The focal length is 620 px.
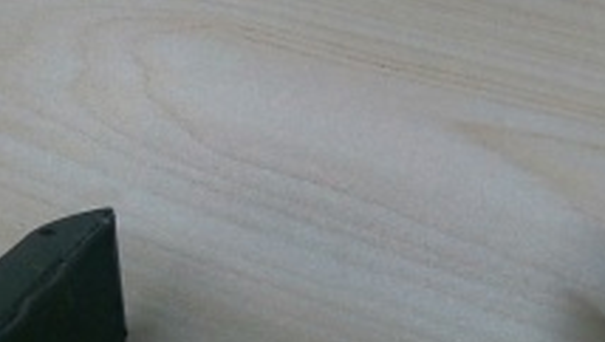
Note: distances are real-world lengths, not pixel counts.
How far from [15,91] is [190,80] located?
0.04 meters

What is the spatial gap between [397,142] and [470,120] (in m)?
0.02

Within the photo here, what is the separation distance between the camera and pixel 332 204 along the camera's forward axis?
4.47 inches

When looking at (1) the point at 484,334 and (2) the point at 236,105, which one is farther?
(2) the point at 236,105

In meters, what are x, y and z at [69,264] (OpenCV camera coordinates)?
(-0.028, 0.011, 0.073)

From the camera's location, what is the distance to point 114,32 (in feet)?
0.45

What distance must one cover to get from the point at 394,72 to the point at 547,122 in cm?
3.3

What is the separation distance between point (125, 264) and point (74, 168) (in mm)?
24

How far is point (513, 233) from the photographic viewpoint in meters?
0.11

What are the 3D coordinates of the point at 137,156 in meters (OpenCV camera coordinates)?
(-0.032, -0.003, 0.120)

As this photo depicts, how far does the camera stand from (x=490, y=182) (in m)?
0.12

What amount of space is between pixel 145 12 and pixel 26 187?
0.05m

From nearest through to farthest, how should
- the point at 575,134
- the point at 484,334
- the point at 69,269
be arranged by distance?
1. the point at 69,269
2. the point at 484,334
3. the point at 575,134

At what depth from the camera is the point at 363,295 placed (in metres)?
0.10

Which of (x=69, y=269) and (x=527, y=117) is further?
(x=527, y=117)

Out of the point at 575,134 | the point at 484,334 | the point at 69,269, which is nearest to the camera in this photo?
the point at 69,269

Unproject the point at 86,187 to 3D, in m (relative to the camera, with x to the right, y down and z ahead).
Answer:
(-0.041, 0.003, 0.117)

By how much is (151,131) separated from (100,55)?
0.02 meters

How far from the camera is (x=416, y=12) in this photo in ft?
0.46

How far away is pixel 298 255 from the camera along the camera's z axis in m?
0.11

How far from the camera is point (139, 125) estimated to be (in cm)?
12.4

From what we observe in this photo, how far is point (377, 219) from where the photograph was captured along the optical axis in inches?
4.41

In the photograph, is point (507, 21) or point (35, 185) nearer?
point (35, 185)
